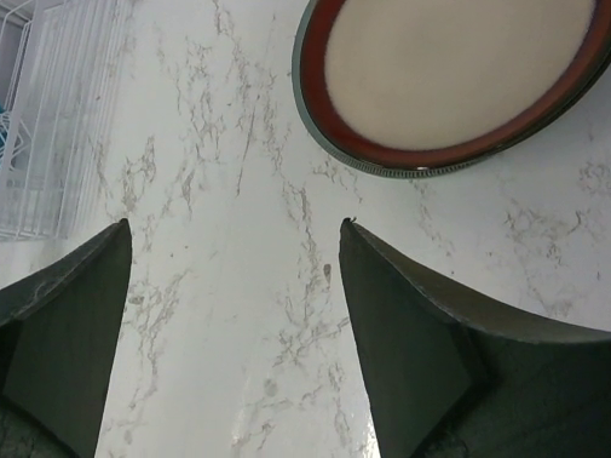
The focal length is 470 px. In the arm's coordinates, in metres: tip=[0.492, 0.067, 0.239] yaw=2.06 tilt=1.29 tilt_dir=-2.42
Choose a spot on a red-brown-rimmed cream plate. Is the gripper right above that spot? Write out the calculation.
Red-brown-rimmed cream plate: at (465, 21)
Going straight down, the gripper lands at: (448, 285)
Error right in the picture ≈ 0.048 m
Error up in the picture ≈ 0.161 m
Picture right, in the arm's axes = (cos(yaw), sin(yaw)) = (cos(2.06), sin(2.06)) = (-0.470, 0.883)
Picture up, in the arm's axes = (-sin(yaw), cos(yaw)) = (-0.883, -0.470)
Move = error right × picture right + error up × picture up = 0.048 × (-0.470, 0.883) + 0.161 × (-0.883, -0.470) = (-0.165, -0.033) m
Target = tip + move = (0.492, 0.067) + (-0.165, -0.033) = (0.327, 0.034) m
Length of the move = √((-0.165)² + (-0.033)²) = 0.168 m
Lined up (within 0.02 m)? 0.168 ≥ 0.02, so no
